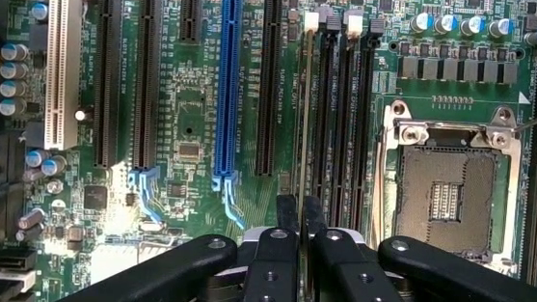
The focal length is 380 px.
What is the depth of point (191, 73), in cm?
19.4
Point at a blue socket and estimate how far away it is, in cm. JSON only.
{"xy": [228, 86], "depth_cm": 18.7}
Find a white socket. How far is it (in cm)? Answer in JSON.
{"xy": [64, 72], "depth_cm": 17.9}
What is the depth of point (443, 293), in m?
0.090
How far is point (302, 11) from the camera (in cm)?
19.3
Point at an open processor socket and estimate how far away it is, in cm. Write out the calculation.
Position in the image: (446, 192)
Endpoints: (375, 181), (518, 190)
Size in the image = sqrt((518 - 375)^2 + (190 - 181)^2) = 143 px
Real size: about 7.7 cm
Depth = focal length * real size / size in the image = 380 * 7.7 / 143 = 20.5 cm
